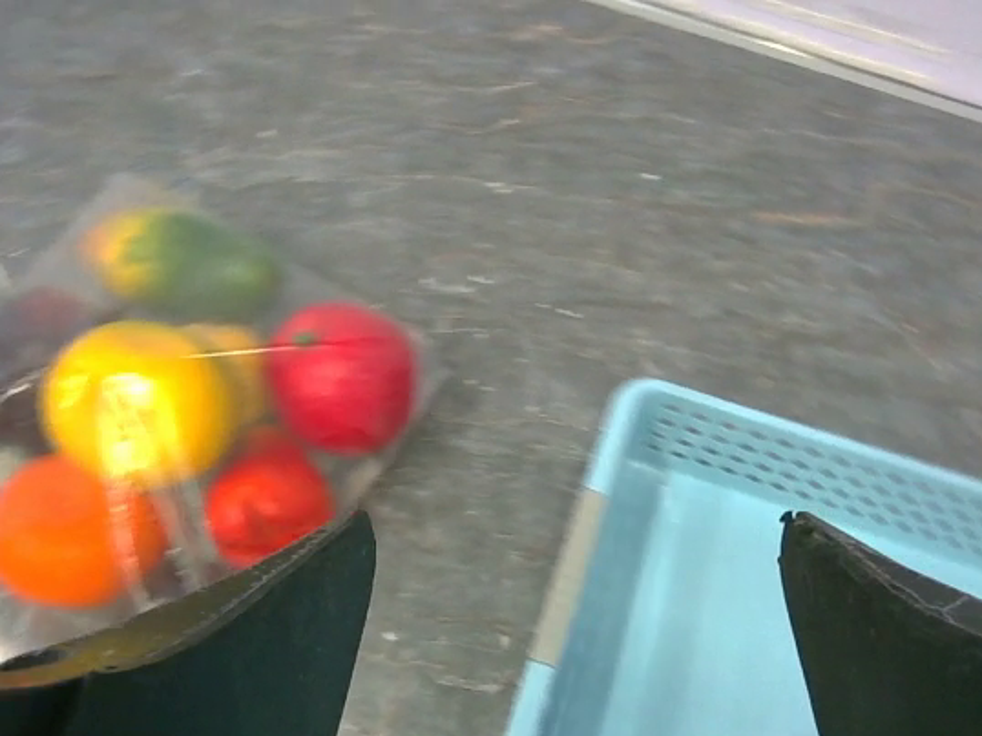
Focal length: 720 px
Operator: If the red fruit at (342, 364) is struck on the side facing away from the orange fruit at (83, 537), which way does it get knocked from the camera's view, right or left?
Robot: Left
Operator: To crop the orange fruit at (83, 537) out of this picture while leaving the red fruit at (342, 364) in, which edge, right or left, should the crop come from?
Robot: Left
